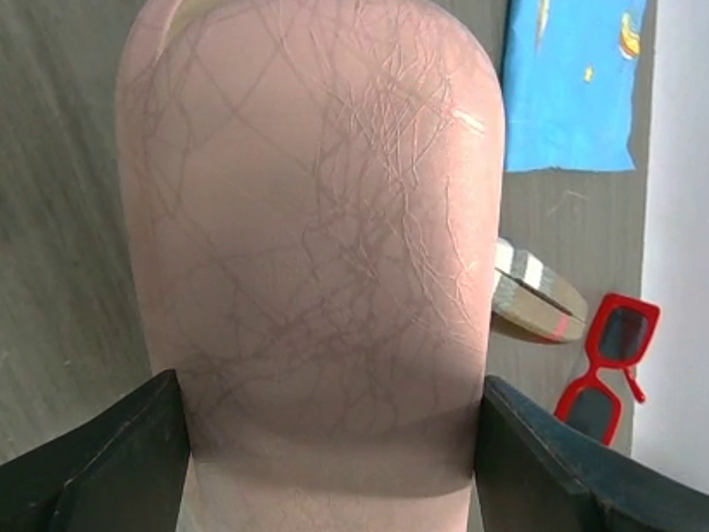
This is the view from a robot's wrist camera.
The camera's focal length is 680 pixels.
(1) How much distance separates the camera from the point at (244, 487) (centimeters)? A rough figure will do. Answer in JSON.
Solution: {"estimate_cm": 13}
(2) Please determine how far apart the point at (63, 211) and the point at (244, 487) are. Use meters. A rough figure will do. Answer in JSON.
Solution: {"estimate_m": 0.10}
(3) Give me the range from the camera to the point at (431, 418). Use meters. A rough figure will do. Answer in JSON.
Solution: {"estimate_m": 0.13}
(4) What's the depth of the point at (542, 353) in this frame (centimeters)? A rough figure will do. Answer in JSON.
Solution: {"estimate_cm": 48}
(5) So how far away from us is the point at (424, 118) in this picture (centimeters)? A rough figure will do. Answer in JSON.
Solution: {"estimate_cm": 11}
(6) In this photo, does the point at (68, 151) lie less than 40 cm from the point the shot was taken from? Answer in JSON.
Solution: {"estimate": true}
